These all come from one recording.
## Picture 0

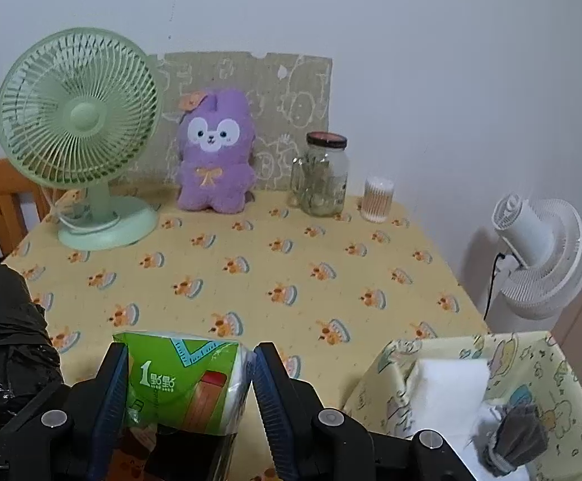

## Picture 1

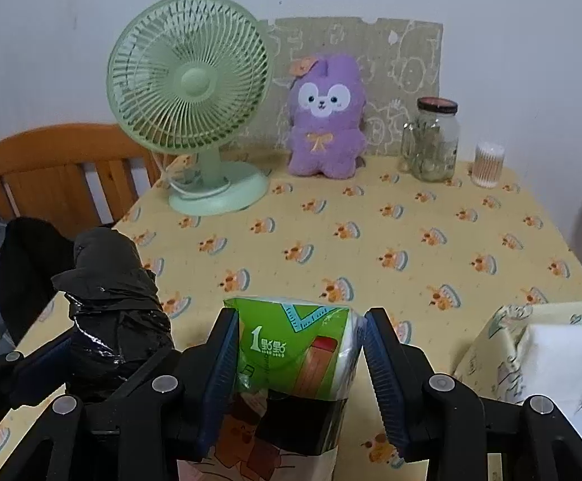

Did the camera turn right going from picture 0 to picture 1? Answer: No
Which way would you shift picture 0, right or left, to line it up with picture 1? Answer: Right
